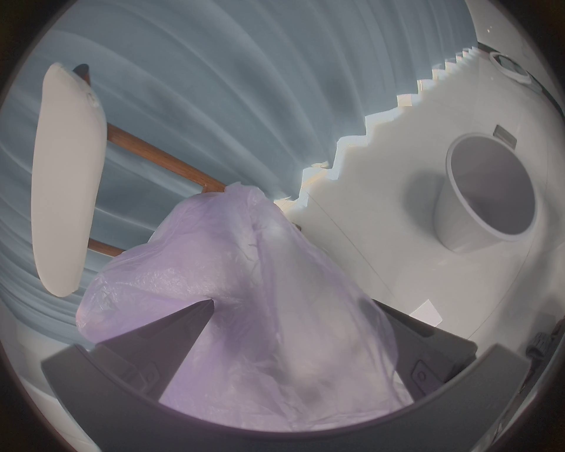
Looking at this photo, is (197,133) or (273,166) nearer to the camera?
(197,133)

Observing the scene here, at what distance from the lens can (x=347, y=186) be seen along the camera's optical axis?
53.8cm

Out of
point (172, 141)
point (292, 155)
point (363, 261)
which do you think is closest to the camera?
point (172, 141)

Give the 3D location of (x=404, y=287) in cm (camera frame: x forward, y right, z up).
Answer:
(33.7, 33.9, -16.6)

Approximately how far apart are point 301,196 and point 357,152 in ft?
1.016

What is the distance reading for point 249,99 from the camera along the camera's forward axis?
0.367 meters

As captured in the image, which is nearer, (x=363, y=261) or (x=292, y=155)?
(x=363, y=261)

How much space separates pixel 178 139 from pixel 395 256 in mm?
706

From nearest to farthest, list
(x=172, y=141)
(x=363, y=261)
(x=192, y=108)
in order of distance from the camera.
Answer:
1. (x=192, y=108)
2. (x=172, y=141)
3. (x=363, y=261)

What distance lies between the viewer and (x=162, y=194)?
0.410 meters

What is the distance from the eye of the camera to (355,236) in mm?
467

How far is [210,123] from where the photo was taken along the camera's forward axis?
301 mm

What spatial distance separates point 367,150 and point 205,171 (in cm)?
60.8

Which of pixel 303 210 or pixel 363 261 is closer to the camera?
pixel 363 261

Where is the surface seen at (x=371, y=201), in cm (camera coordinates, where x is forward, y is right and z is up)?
(46.9, 30.4, 8.8)

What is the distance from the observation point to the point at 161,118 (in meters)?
0.273

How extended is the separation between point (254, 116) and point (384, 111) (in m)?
0.583

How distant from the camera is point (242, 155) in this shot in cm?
40.3

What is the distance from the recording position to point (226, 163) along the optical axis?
1.465 feet

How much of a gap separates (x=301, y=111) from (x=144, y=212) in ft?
1.871

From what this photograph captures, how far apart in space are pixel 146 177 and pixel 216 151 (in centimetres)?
23.5

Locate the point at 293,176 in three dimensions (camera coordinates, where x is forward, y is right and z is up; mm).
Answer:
(580, 43, 199)

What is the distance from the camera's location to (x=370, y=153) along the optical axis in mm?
522
